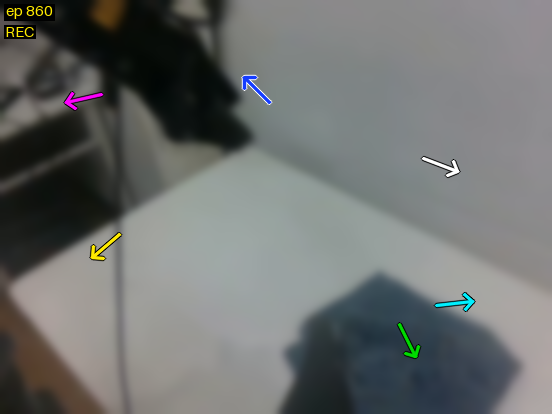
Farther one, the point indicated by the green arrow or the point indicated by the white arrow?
the point indicated by the white arrow

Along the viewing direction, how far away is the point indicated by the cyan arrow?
852mm

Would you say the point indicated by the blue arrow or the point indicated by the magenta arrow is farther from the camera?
the point indicated by the magenta arrow

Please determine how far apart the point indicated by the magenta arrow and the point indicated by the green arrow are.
1553mm

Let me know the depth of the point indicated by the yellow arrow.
1009mm

